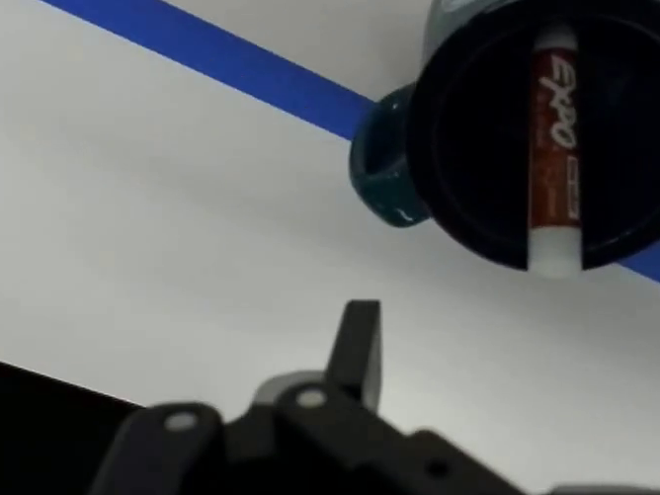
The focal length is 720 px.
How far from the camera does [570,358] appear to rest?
40.5cm

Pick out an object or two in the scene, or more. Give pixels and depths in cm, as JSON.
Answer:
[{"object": "marker", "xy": [555, 135], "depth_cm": 23.7}]

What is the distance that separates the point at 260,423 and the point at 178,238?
0.28m

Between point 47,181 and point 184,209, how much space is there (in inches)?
2.56

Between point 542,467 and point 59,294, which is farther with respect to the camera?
point 542,467

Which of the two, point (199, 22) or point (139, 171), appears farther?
point (139, 171)

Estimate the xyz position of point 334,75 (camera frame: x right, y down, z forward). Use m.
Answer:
(0.002, -0.075, 0.317)

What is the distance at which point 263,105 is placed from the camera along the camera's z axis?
0.33 meters

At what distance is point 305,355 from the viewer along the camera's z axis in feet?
1.41

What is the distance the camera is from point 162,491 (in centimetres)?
9.7

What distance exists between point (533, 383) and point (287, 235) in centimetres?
17.4

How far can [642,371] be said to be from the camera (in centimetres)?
40.5

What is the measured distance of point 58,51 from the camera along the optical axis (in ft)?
1.08

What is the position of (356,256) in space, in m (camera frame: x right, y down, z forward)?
(0.014, 0.005, 0.379)

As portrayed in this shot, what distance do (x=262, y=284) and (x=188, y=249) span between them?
4.2cm

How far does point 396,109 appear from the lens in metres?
0.28

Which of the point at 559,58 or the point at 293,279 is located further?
the point at 293,279

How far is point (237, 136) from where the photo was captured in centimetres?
34.4
